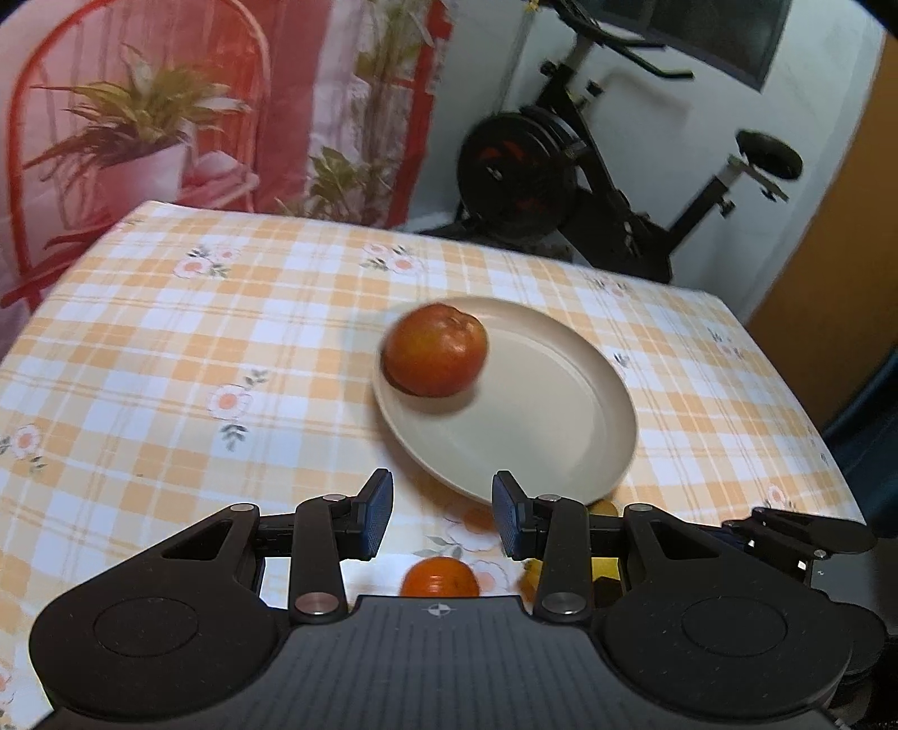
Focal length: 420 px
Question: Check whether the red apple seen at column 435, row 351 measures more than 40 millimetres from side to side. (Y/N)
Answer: Y

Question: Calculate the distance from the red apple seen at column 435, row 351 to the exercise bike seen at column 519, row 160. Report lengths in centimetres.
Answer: Estimated: 122.2 centimetres.

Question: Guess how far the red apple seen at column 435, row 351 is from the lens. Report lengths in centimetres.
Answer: Maybe 25.9 centimetres.

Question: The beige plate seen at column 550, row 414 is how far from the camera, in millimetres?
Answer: 306 millimetres or so.

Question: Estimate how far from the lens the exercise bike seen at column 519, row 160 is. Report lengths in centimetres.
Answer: 122.4 centimetres or so.

